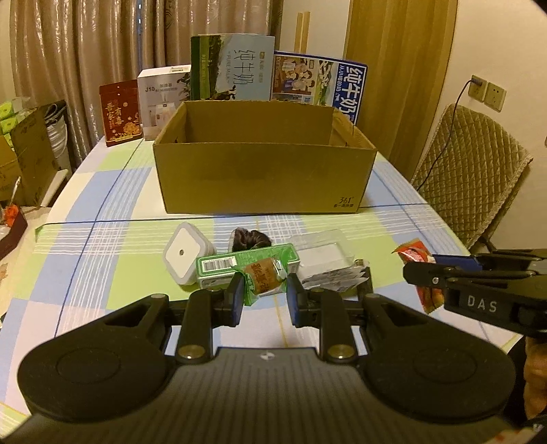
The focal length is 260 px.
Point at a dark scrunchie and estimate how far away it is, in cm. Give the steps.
Pixel: (250, 238)
Edges: (232, 240), (267, 235)
Apparent size = sqrt((267 - 232)^2 + (240 - 235)^2) = 35 px
Real size: about 4.6 cm
Depth = focal length * real size / apparent size = 260 * 4.6 / 35 = 34.2 cm
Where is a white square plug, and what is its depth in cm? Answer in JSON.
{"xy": [185, 254], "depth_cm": 29.5}
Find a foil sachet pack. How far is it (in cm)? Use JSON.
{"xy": [337, 278], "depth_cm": 28.1}
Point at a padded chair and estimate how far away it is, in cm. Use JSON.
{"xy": [472, 171], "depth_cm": 67.3}
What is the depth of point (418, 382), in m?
0.042
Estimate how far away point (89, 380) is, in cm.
3.9
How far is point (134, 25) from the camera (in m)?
0.970
